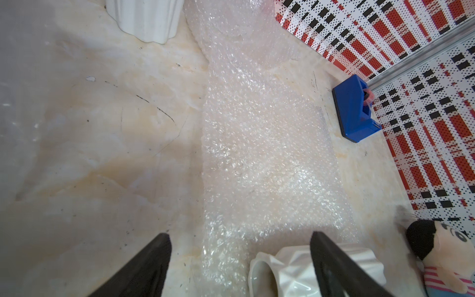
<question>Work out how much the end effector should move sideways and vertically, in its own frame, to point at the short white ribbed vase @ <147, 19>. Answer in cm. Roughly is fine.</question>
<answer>You'd move 10 cm to the left and 12 cm up.</answer>
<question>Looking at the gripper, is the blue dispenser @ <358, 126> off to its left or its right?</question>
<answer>Should be right.</answer>
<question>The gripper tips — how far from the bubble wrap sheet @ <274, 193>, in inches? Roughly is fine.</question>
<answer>The gap is 6 in.</answer>
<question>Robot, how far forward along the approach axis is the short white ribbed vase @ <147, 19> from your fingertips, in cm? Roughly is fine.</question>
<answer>Approximately 17 cm.</answer>
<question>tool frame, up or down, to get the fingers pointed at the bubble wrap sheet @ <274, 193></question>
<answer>In the gripper's own frame, pointing straight at the bubble wrap sheet @ <274, 193> requires the gripper to move down.</answer>
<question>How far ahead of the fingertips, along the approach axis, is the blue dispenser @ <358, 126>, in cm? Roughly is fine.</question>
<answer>Still 31 cm.</answer>
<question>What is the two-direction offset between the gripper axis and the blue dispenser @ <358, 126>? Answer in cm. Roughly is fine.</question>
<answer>In the gripper's own frame, pointing the fingers straight at the blue dispenser @ <358, 126> calls for a shift of 28 cm to the right and 5 cm down.</answer>
